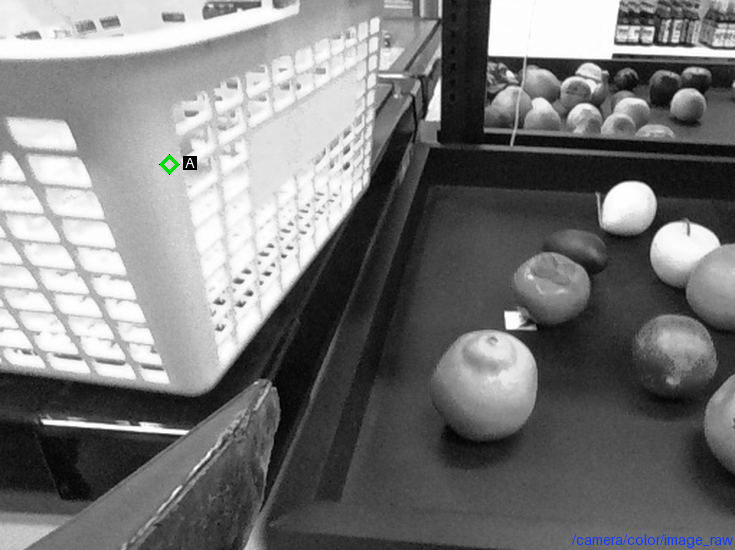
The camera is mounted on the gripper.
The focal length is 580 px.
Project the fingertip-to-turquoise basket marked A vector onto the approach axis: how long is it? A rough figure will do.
Approx. 15 centimetres.
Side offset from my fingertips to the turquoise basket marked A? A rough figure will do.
Left 13 centimetres.
